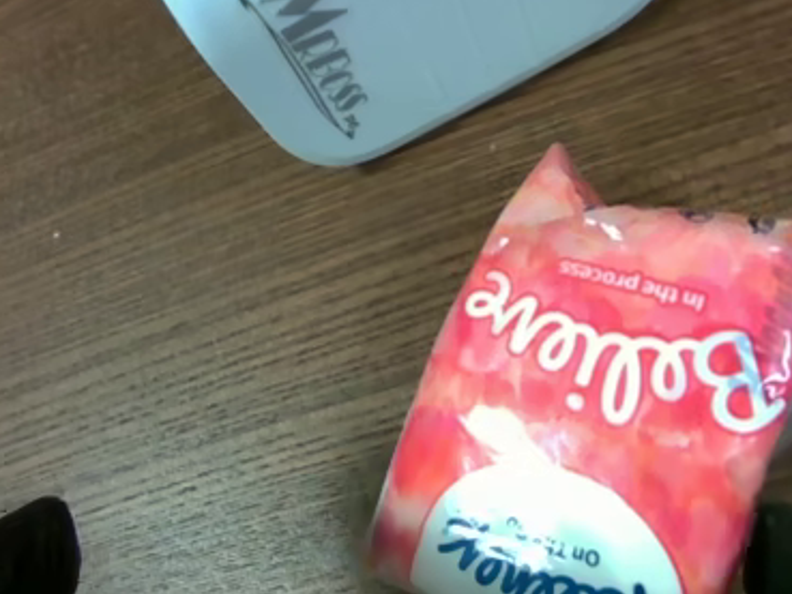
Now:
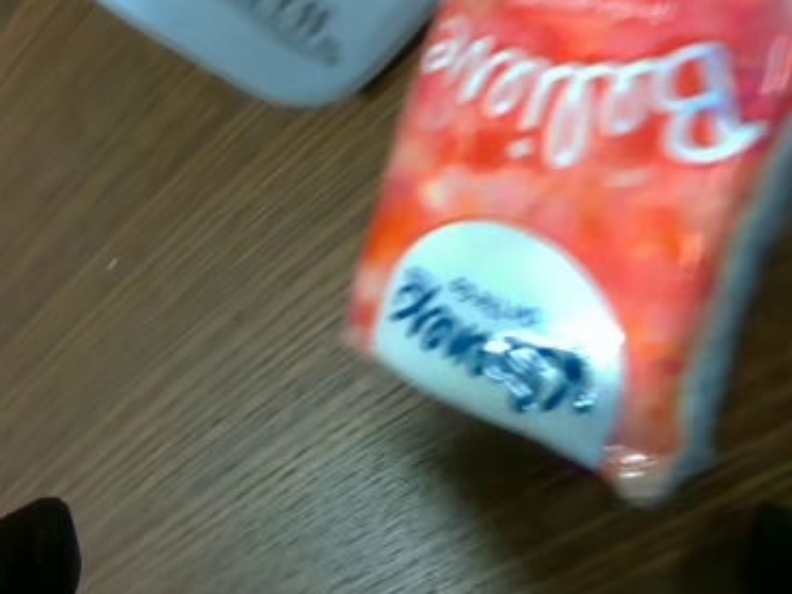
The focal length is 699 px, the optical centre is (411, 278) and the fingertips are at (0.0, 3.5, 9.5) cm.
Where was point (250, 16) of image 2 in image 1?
[303, 77]
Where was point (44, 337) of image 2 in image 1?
out of view
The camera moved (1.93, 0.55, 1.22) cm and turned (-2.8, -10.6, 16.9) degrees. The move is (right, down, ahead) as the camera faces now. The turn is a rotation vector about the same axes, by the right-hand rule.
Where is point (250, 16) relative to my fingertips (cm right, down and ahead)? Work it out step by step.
Same point in image 1: (303, 77)
Lens distortion: small
With the camera's turn undone = (303, 77) rotated by (2.8, 10.6, -16.9) degrees = (372, 65)
Parallax in x = 372 - 250 = 122 px
Pixels from centre = 372 - 411 = -39 px
Depth = (focal length * move right - pixels from centre * move ahead) / parallax = (699 * 1.93 - (-39) * 1.22) / 122 = (1349.07 - (-47.58)) / 122 = 1396.65 / 122 = 11.4 cm
Right of the camera = (x - centre x) * depth / focal length = (250 - 411) * 11.4 / 699 = -2.6 cm
Down from the camera = (y - centre y) * depth / focal length = (16 - 278) * 11.4 / 699 = -4.3 cm
Offset = (right, down, depth) - fingertips = (-2.6, -4.3, 11.4) - (0.0, 3.5, 9.5) = (-2.6, -7.8, 1.9) cm
Between the fingers? no
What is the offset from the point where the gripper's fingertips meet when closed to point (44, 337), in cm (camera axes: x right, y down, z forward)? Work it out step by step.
Same point in image 1: out of view, so can't triangulate
Depth ≈ 19.2 cm
Right of the camera = (x - centre x) * depth / focal length = (44 - 411) * 19.2 / 699 = -10.1 cm
Down from the camera = (y - centre y) * depth / focal length = (337 - 278) * 19.2 / 699 = 1.6 cm
Offset = (right, down, depth) - fingertips = (-10.1, 1.6, 19.2) - (0.0, 3.5, 9.5) = (-10.1, -1.9, 9.7) cm
Between the fingers? no
